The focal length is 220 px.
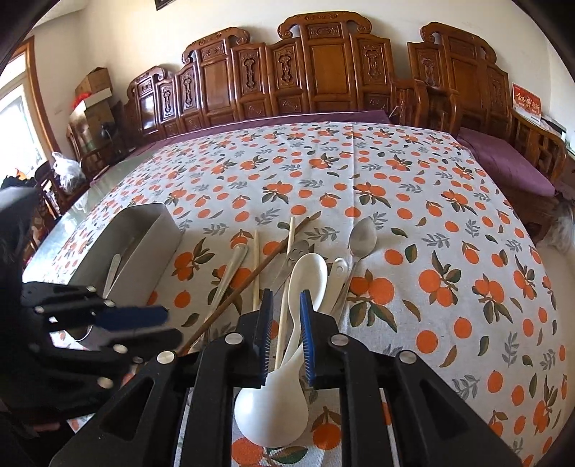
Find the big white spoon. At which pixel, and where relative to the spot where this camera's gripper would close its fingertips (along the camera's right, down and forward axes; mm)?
[272,406], offset (-10, 68, -16)

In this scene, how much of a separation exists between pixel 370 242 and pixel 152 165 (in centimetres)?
68.2

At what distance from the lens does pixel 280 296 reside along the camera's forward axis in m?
0.201

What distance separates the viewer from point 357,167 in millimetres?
347

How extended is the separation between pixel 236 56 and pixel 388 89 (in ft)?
2.982

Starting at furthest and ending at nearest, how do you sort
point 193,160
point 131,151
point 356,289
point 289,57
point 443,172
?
point 131,151
point 289,57
point 193,160
point 443,172
point 356,289

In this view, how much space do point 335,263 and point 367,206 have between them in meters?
0.106

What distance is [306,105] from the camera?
1.062m

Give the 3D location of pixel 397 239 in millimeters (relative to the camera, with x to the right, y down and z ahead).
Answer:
(124, -4, 226)

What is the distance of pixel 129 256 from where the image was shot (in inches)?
11.04

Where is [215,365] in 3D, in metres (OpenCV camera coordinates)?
(-0.024, 0.041, 0.063)

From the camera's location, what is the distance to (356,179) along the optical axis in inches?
12.62

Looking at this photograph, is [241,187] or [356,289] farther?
[241,187]

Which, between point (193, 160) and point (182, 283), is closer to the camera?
point (182, 283)

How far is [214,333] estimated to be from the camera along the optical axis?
18.2cm

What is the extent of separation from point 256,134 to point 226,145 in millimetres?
89

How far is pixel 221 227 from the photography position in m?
0.288

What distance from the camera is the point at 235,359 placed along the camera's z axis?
2.76 inches
